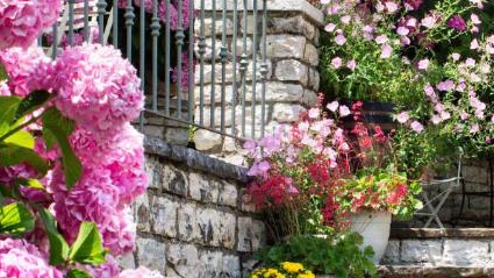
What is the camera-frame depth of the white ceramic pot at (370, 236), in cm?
607.4
